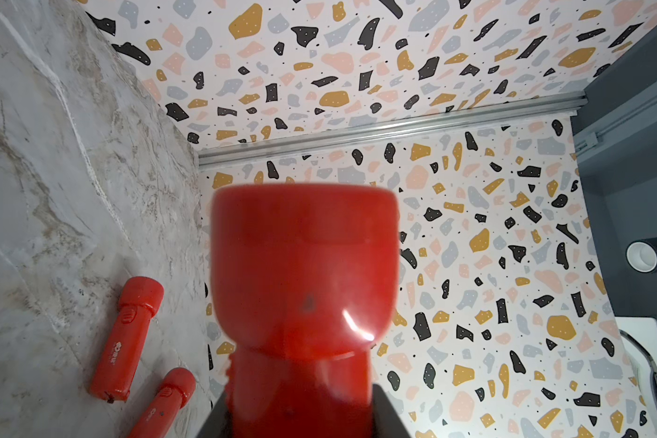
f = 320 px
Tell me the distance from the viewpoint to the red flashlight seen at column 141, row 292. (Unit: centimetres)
36.3 cm from the camera.

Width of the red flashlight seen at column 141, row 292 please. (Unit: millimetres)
About 36 mm, judging by the image.

